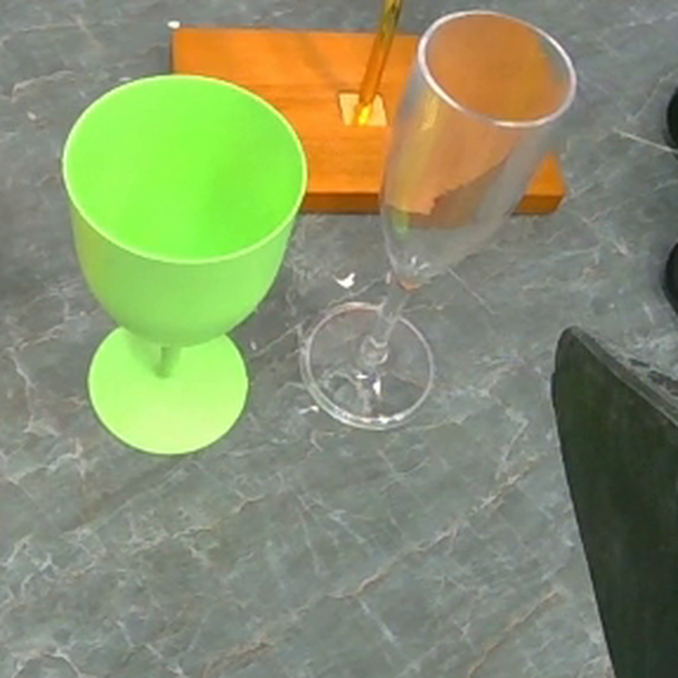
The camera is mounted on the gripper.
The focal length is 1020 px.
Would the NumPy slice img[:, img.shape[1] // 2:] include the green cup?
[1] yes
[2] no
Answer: 2
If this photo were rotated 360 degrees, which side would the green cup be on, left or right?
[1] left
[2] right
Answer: 1
